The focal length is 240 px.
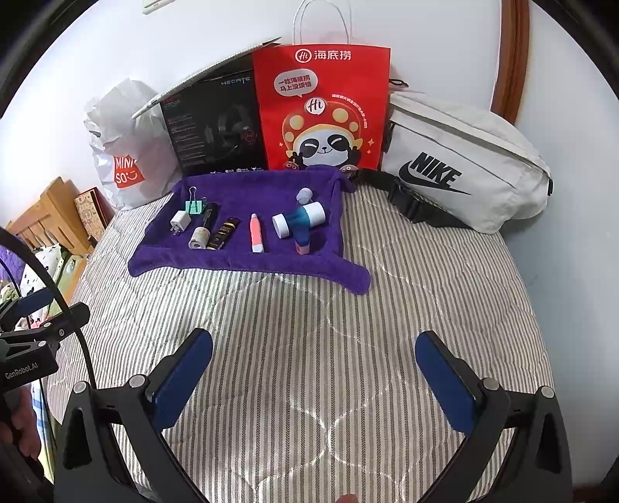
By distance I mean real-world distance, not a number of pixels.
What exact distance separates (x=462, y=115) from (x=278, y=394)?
48.6 cm

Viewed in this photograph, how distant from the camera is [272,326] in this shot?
0.284 meters

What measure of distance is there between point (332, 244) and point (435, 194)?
0.231m

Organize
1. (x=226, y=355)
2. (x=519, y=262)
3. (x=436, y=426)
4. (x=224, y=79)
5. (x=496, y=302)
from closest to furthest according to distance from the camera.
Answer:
(x=436, y=426), (x=226, y=355), (x=496, y=302), (x=224, y=79), (x=519, y=262)

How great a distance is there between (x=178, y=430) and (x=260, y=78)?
52.9 centimetres

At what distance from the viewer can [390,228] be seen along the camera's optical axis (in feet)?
1.246

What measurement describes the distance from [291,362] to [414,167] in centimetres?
37.9

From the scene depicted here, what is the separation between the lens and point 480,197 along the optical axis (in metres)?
0.320

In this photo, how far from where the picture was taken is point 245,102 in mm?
355

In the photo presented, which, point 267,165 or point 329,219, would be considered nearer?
point 329,219

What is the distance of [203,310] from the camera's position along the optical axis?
0.298 meters

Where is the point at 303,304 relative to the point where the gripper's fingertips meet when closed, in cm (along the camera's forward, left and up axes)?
(17.1, 1.5, -1.6)

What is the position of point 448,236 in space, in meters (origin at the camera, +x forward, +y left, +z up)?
(0.366, -0.233, 0.047)

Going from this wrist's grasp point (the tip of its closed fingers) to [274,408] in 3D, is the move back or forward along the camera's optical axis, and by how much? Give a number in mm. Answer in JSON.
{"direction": "forward", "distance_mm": 92}

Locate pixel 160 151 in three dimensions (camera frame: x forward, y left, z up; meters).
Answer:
(0.397, 0.335, 0.242)

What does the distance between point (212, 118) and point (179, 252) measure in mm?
273

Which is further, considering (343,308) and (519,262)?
(519,262)

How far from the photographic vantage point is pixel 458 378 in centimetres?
6.8

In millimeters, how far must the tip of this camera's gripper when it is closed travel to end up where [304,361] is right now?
148

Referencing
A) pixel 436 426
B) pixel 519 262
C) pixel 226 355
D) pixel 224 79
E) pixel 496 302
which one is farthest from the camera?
pixel 519 262

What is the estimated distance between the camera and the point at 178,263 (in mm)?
333

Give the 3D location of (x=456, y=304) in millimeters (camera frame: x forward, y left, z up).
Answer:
(287, -198, -57)

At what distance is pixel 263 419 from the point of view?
8.40 inches

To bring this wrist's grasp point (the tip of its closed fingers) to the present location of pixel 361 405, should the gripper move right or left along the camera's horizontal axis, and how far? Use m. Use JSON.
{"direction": "right", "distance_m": 0.050}

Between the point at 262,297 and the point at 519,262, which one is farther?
the point at 519,262

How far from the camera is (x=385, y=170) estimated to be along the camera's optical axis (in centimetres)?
44.5

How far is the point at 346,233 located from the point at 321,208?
0.186 ft
